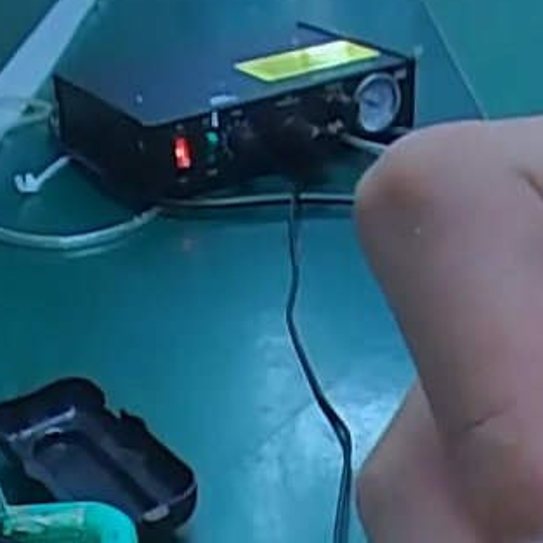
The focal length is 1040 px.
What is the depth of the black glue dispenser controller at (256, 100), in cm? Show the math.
Opposite edges: (60, 142), (415, 68)
Physical size ≈ 28.3 cm
Apparent size = √((415 - 60)² + (142 - 68)²) = 363 px
Distance from the camera = focal length × physical size / apparent size = 1040 × 28.3 / 363 = 81.1 cm
